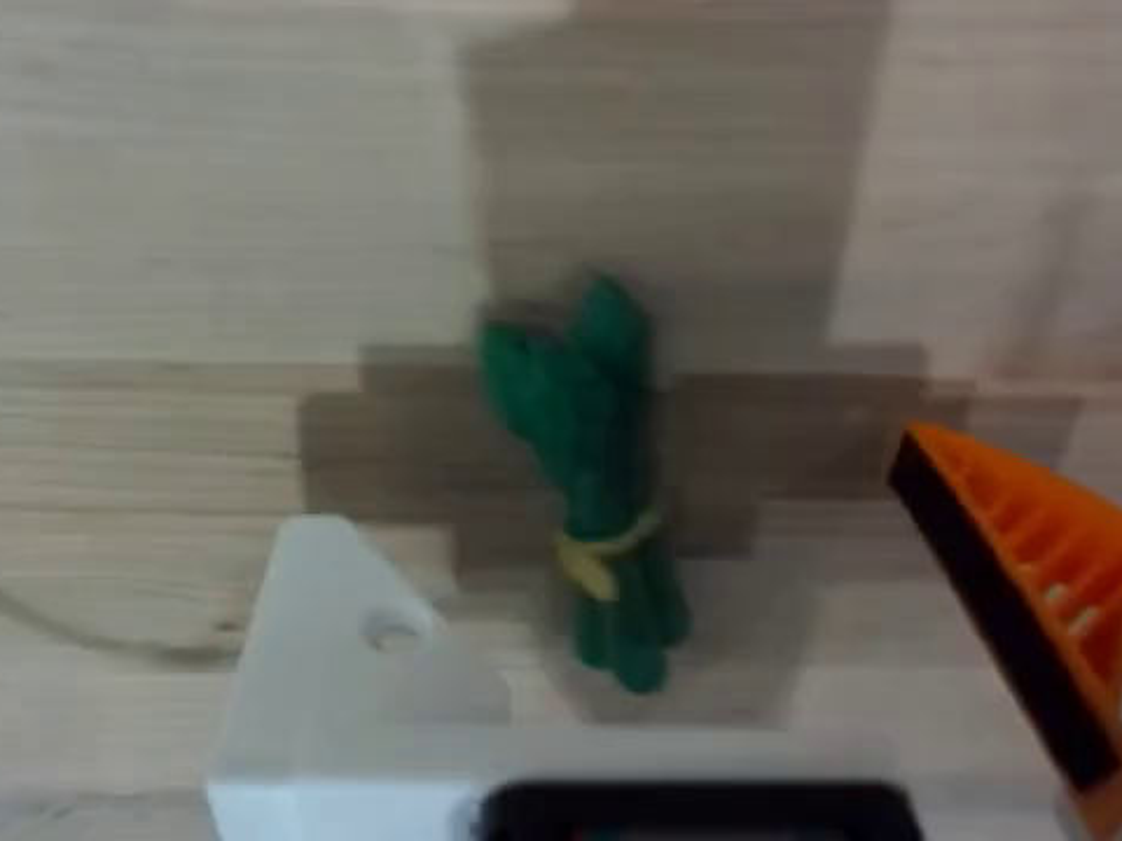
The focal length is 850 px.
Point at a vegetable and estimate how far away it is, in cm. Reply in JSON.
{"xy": [583, 477], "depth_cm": 17.6}
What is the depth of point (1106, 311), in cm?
18.6
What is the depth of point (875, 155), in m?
0.168
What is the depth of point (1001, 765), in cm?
26.0
